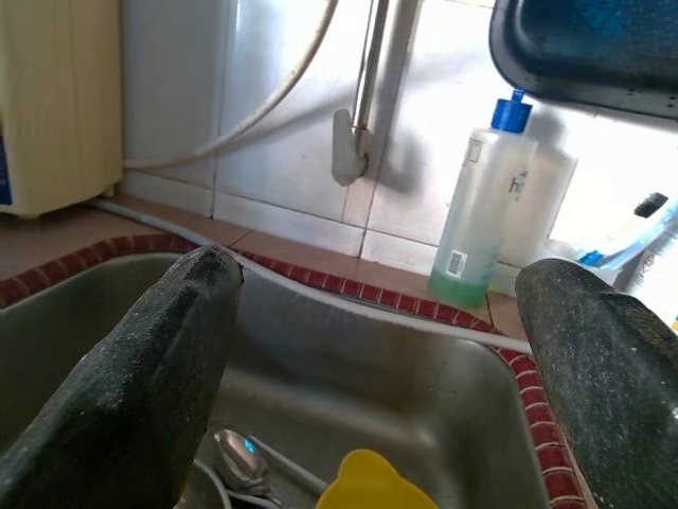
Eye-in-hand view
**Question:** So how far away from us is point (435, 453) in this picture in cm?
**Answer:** 41.6 cm

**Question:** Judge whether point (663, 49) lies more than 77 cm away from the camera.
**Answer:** No

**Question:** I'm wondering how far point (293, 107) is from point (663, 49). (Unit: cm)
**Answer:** 33.4 cm

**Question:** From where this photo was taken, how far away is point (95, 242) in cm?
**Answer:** 41.8 cm

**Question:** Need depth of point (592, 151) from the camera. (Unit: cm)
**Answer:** 42.1 cm

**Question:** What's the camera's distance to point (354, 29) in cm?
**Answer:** 43.2 cm

